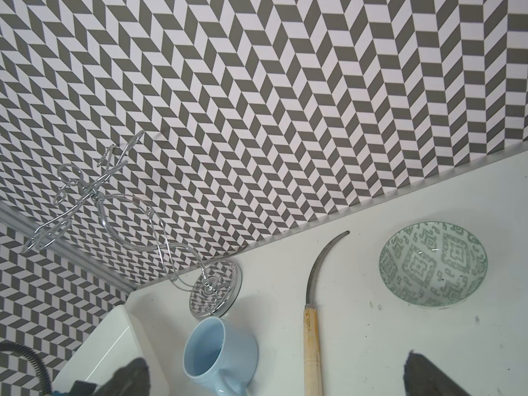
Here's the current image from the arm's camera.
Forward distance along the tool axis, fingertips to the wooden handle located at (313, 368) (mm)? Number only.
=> 171
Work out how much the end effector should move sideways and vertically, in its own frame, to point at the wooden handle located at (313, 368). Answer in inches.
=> right: 3 and down: 10
